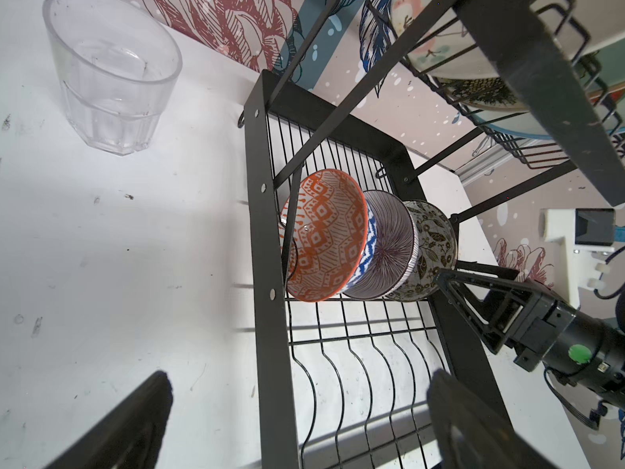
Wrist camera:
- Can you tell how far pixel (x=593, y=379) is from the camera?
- 0.246 meters
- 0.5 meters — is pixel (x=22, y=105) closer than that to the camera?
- yep
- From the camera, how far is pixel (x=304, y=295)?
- 0.251 meters
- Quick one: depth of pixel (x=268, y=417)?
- 0.188 meters
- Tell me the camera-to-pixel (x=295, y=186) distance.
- 0.220 meters
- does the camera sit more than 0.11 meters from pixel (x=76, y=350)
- yep
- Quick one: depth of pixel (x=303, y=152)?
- 0.212 meters
